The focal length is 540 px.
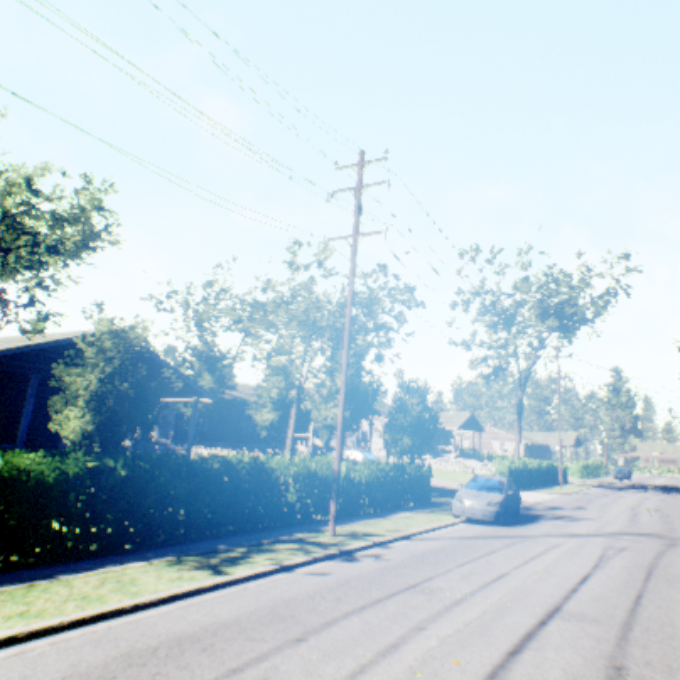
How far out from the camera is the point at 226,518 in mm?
15162

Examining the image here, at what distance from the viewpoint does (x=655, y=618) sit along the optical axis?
8.66 metres

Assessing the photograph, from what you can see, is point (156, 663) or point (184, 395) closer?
point (156, 663)

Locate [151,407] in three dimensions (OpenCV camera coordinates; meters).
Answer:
(-5.97, 2.15, 18.68)

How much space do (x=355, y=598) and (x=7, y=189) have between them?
1183cm

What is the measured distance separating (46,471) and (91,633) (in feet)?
15.2

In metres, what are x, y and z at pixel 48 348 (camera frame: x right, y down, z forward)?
(-10.50, 0.25, 21.47)

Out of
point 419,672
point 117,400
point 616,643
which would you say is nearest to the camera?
point 419,672

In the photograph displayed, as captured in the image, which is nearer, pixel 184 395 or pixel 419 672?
pixel 419 672

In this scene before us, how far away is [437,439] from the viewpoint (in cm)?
7703

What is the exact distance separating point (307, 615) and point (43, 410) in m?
21.9

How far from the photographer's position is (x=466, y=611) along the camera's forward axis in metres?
8.87

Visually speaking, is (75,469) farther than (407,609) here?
Yes

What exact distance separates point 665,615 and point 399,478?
15247mm

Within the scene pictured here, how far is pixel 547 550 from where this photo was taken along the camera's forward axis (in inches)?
576

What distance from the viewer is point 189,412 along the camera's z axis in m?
38.1

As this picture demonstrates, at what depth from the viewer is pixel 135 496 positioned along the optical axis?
45.6 feet

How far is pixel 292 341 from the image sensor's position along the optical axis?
21468mm

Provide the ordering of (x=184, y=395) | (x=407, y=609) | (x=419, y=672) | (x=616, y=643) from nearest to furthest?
(x=419, y=672) → (x=616, y=643) → (x=407, y=609) → (x=184, y=395)

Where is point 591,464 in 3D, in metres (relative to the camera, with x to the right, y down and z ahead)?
(34.13, 16.87, 70.02)

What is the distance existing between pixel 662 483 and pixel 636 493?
2805 cm

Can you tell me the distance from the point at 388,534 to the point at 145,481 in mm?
6958

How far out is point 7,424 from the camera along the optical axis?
25260 mm
